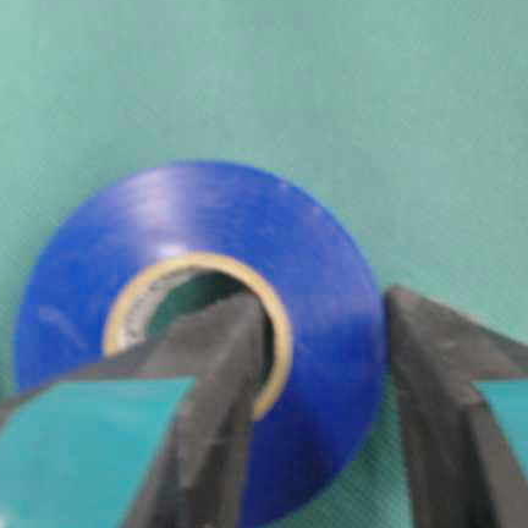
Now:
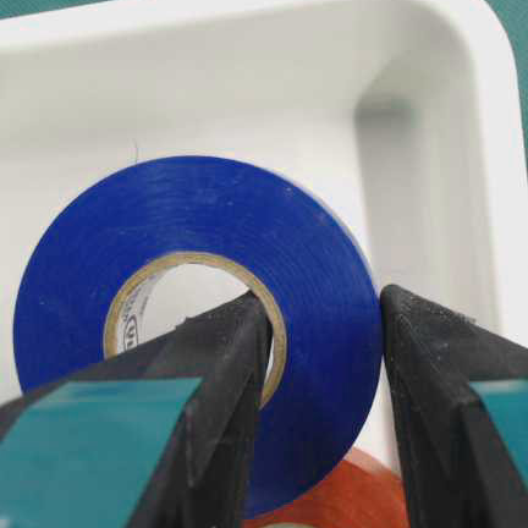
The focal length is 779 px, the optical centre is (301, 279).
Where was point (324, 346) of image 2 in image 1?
moved
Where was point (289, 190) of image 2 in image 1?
moved
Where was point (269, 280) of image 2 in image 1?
moved
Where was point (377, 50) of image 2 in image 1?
out of view
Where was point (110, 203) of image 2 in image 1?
moved
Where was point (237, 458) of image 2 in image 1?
on the gripper
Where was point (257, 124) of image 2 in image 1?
out of view
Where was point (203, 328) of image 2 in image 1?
on the gripper
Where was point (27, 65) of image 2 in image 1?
out of view
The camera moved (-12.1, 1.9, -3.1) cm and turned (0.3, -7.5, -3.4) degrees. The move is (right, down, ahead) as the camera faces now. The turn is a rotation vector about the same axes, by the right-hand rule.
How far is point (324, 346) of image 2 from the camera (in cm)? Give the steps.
Same point in image 1: it moved, so can't triangulate
Depth ≈ 14.3 cm
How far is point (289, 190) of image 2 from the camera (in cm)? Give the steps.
Same point in image 1: it moved, so can't triangulate
Depth ≈ 13.8 cm
